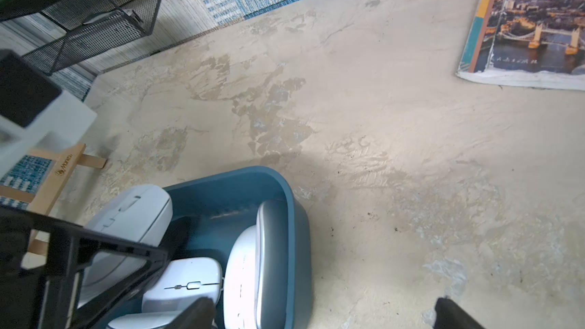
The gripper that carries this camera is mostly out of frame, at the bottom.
Prompt: Camera distance of the teal storage box at 222,199 in cm? Round it. Reply in plain English.
Response: The depth is 27 cm.

Prompt: left or right of the gripper, the teal storage box at 222,199? Reply in plain English.
Response: Left, I think.

